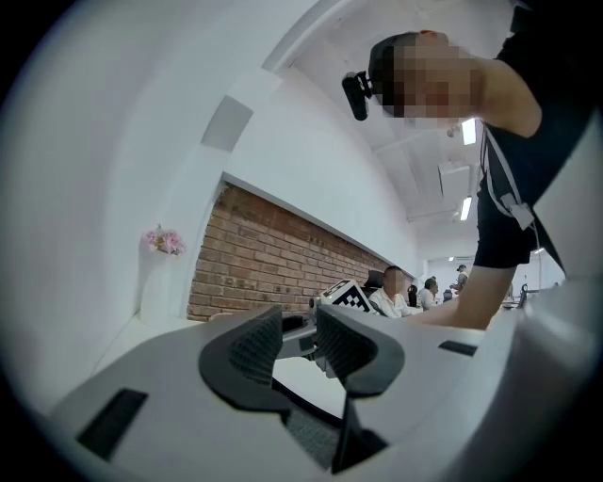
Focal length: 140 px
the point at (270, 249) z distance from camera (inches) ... 32.9
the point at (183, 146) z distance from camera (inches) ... 13.2
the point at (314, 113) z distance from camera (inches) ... 40.3
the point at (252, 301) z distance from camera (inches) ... 28.9
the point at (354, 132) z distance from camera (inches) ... 59.6
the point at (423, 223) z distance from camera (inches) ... 134.4
